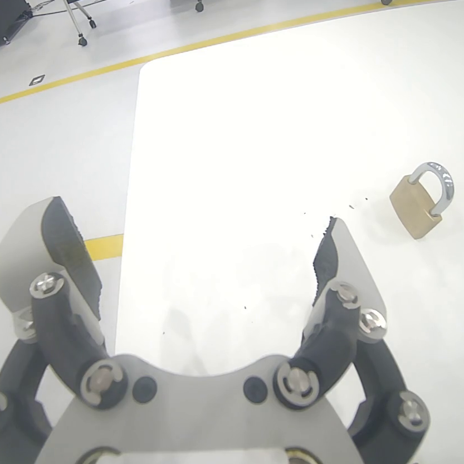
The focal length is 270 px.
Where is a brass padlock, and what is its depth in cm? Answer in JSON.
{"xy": [414, 208], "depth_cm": 21.8}
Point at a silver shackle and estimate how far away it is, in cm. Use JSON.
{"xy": [436, 210], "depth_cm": 20.5}
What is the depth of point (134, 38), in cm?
220.0
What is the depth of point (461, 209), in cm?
22.1
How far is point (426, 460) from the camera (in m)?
0.144
